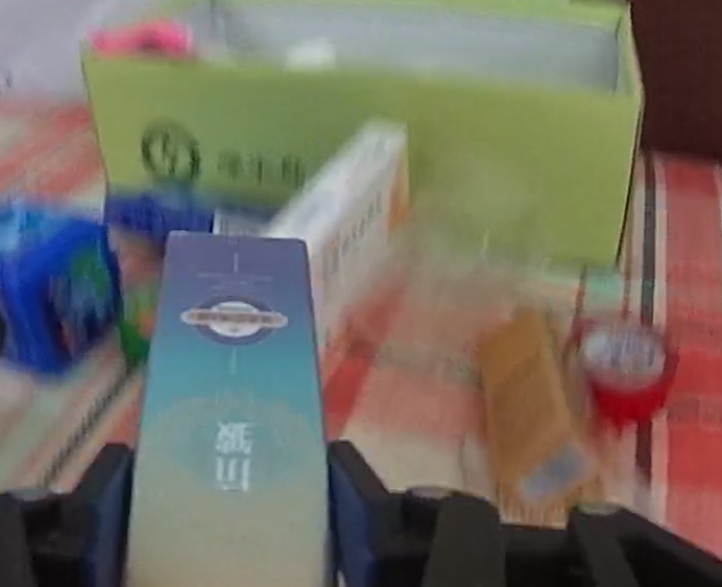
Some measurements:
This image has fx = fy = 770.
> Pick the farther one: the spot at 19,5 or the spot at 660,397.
The farther one is the spot at 19,5.
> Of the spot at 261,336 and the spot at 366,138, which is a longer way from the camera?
The spot at 366,138 is farther.
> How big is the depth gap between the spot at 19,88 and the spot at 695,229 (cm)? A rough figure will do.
It's 19 cm farther away.
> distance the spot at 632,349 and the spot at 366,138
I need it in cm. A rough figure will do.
I'd say 14 cm.
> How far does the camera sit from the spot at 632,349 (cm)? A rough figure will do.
Somewhere near 30 cm.
